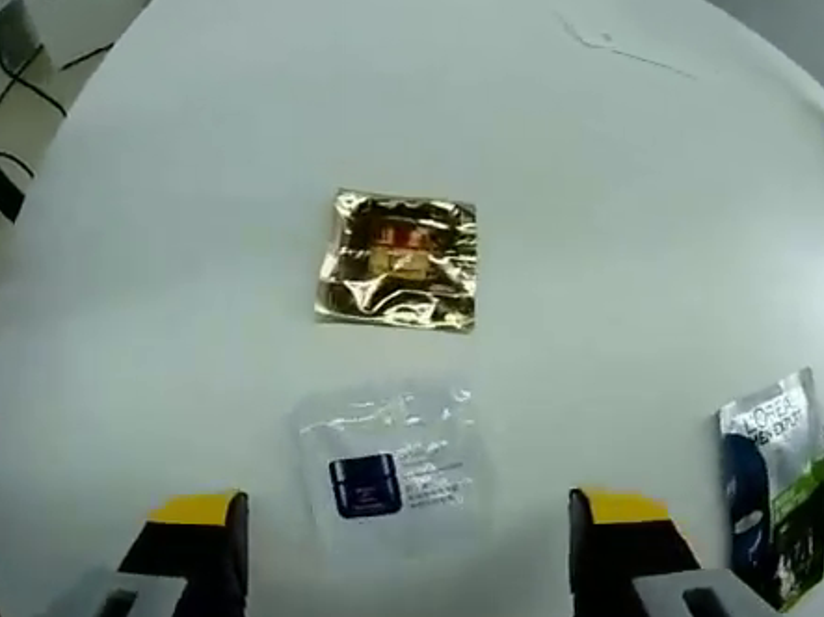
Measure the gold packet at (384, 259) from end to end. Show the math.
Real size ≈ 6.3 cm
Edges: (327, 254), (475, 267)
Size in the image = √((475 − 327)² + (267 − 254)²) = 149 px
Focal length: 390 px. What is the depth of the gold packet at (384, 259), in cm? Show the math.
Distance from the camera = focal length × real size ÷ size in the image = 390 × 6.3 ÷ 149 = 16.5 cm
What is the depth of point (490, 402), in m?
0.144
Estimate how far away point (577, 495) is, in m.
0.095
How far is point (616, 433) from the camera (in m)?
0.142
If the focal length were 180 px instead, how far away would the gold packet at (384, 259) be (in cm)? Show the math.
Distance from the camera = focal length × real size ÷ size in the image = 180 × 6.3 ÷ 149 = 7.6 cm
